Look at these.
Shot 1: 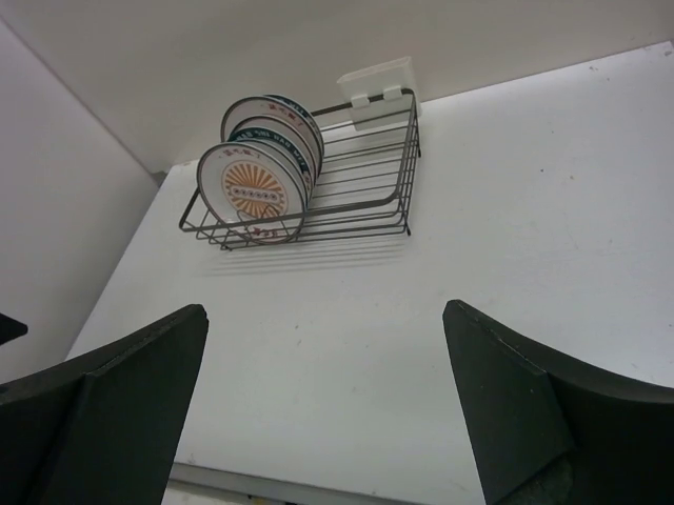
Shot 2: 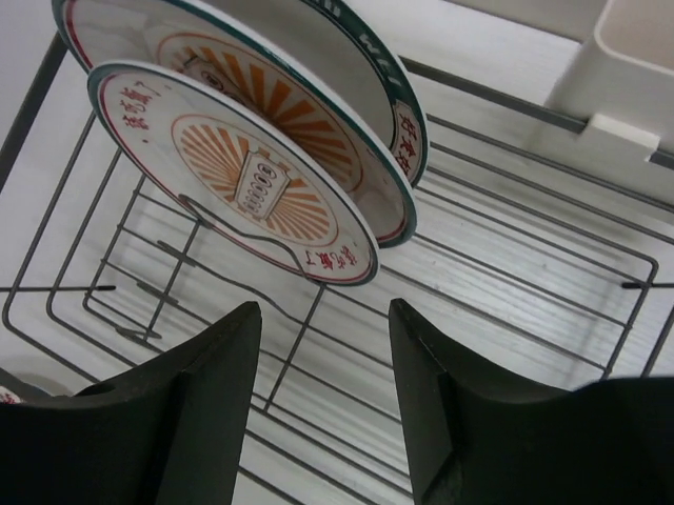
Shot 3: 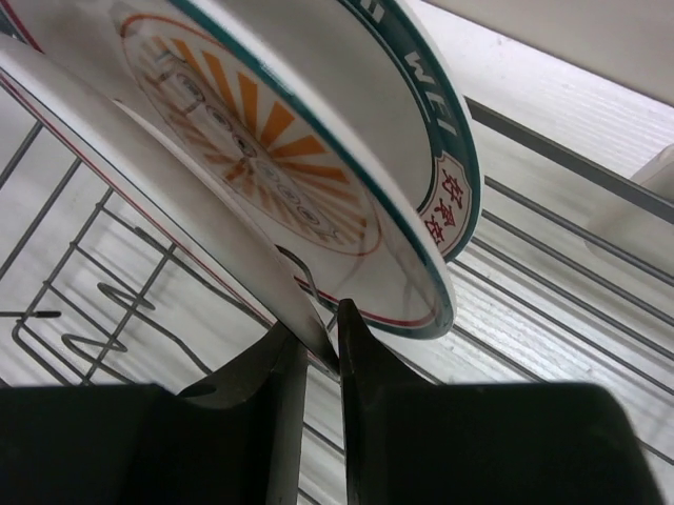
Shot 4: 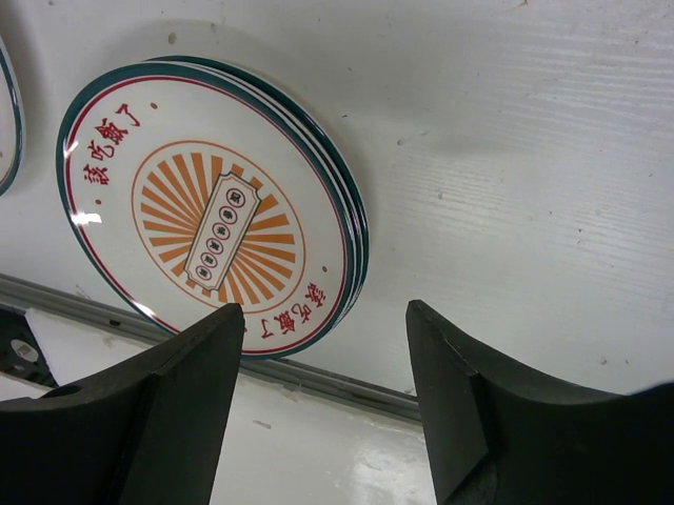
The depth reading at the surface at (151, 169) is 22.9 cm.
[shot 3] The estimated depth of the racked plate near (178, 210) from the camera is 9.1 cm.
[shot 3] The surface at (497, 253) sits 24.7 cm from the camera.
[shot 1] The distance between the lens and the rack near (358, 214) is 71.6 cm.
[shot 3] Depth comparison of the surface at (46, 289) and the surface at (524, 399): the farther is the surface at (46, 289).
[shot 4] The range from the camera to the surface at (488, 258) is 21.5 cm.
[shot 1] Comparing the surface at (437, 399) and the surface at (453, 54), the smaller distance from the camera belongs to the surface at (437, 399).
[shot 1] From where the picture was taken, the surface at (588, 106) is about 64.5 cm away.
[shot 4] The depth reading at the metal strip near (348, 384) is 30.4 cm.
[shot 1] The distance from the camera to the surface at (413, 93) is 66.8 cm.
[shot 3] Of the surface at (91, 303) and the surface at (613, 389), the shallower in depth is the surface at (613, 389).
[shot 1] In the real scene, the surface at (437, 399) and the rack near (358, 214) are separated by 34.3 cm, point to point.
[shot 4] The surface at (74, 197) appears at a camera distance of 24.1 cm.
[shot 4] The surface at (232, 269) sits 25.0 cm from the camera.
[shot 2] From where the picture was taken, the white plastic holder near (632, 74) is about 15.6 cm away.
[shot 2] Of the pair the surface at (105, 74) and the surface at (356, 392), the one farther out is the surface at (356, 392).
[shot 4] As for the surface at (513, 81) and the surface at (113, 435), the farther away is the surface at (513, 81).
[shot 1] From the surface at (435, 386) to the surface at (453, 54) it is 56.9 cm.
